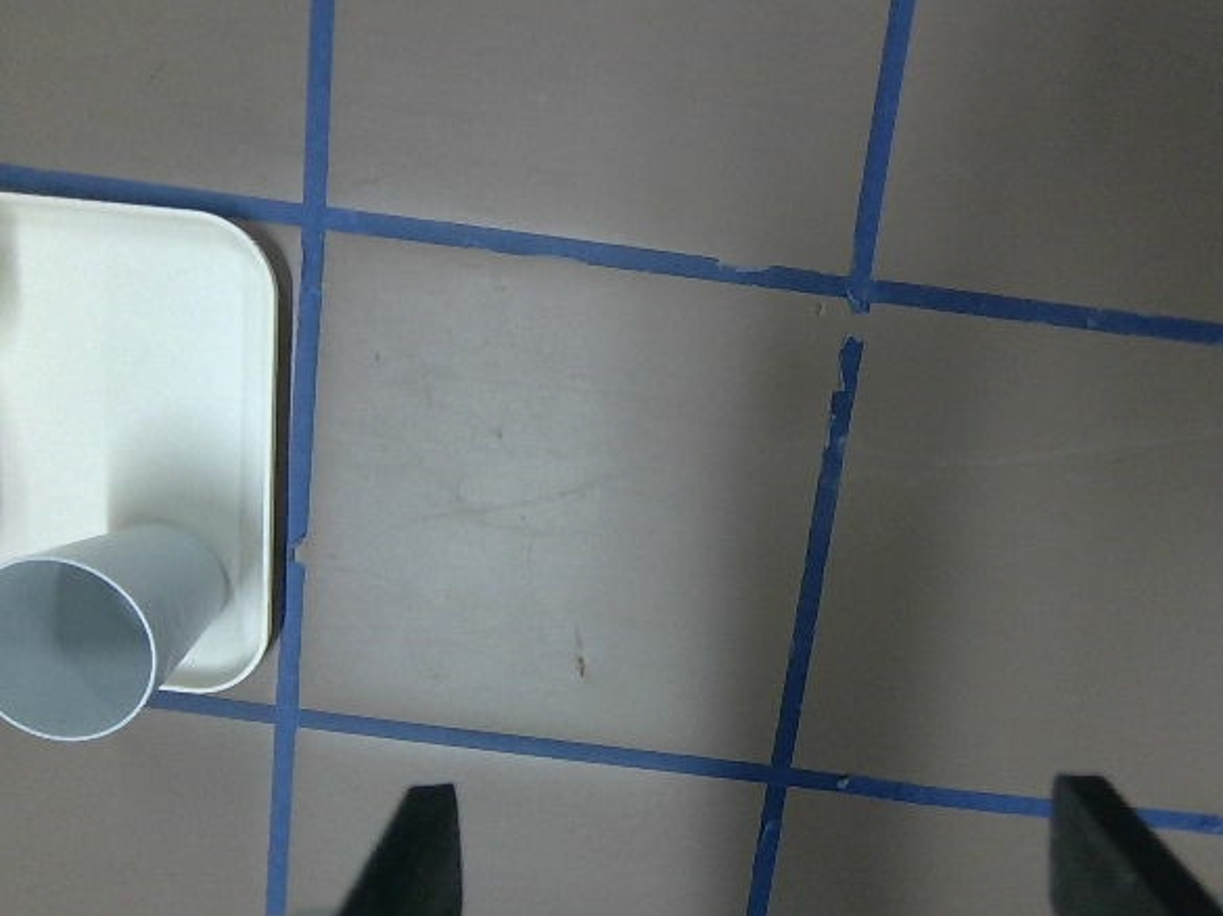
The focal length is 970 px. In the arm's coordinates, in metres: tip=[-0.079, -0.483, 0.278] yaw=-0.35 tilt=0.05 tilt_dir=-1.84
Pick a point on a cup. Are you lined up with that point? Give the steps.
Cup: pixel (105, 611)
Spot straight below the gripper: (703, 478)
Error right in the picture ≈ -0.268 m
Error up in the picture ≈ -0.051 m
Picture right, in the arm's axes = (cos(yaw), sin(yaw)) = (cos(-0.35), sin(-0.35)) = (0.939, -0.343)
Picture up, in the arm's axes = (-sin(yaw), cos(yaw)) = (0.343, 0.939)
Move = error right × picture right + error up × picture up = -0.268 × (0.939, -0.343) + (-0.051) × (0.343, 0.939) = (-0.269, 0.044) m
New position = tip + move = (-0.079, -0.483) + (-0.269, 0.044) = (-0.348, -0.439) m
Distance to move = √((-0.269)² + 0.044²) = 0.273 m
Lined up (within 0.02 m)? 0.273 ≥ 0.02, so no
